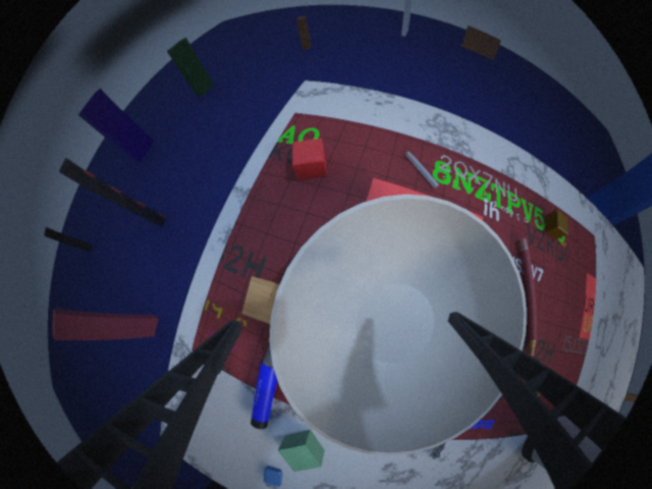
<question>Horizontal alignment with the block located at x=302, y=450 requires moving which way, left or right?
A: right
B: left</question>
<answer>B</answer>
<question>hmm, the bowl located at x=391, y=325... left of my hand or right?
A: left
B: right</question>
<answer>B</answer>
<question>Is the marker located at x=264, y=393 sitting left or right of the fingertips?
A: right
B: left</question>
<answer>B</answer>
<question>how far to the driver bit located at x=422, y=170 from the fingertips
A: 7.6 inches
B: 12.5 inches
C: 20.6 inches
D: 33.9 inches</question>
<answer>A</answer>
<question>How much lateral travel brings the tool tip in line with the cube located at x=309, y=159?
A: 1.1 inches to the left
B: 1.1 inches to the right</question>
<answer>A</answer>
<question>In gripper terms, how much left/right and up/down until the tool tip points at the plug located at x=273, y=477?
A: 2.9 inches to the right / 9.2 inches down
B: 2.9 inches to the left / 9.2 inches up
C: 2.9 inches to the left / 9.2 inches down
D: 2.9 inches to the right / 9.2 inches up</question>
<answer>C</answer>
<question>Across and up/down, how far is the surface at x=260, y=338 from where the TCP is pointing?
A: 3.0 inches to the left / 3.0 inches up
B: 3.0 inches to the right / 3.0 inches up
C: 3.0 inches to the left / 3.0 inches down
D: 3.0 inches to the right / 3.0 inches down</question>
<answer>C</answer>
